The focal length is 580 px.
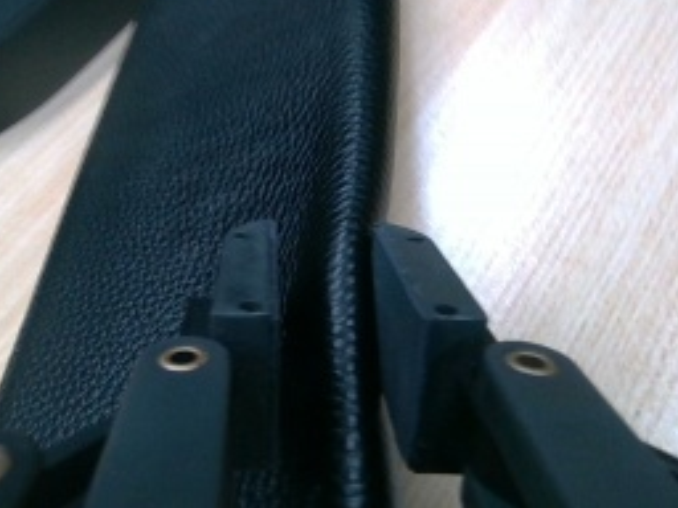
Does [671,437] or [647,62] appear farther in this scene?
[647,62]

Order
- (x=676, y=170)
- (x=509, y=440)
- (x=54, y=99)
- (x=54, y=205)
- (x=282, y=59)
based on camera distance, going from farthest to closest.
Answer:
1. (x=54, y=99)
2. (x=54, y=205)
3. (x=282, y=59)
4. (x=676, y=170)
5. (x=509, y=440)

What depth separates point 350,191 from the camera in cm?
11.2

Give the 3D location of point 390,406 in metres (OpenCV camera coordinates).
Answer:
(0.007, 0.023, 0.089)

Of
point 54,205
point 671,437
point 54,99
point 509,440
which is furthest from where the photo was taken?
point 54,99

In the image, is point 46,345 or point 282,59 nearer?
point 46,345

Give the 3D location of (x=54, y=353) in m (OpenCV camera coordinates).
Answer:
(-0.060, 0.021, 0.116)

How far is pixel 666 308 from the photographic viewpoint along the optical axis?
12.3 cm

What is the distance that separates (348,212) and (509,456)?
0.056 m

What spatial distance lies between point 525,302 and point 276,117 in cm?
7.2

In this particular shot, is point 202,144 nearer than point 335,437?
No

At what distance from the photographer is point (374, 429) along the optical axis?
0.286ft

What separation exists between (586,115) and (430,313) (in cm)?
10.0

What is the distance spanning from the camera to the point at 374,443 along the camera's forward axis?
86 millimetres

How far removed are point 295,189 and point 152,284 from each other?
3.7cm

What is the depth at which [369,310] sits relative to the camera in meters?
0.098

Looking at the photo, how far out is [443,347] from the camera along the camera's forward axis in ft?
0.247

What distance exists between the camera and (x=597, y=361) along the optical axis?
0.392ft

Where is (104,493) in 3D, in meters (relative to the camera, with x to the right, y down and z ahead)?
(-0.020, 0.021, 0.048)

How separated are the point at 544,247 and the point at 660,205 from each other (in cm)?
2.6

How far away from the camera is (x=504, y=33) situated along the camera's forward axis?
0.173 meters

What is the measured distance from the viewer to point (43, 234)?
6.89 inches

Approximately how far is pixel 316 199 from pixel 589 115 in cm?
7.9
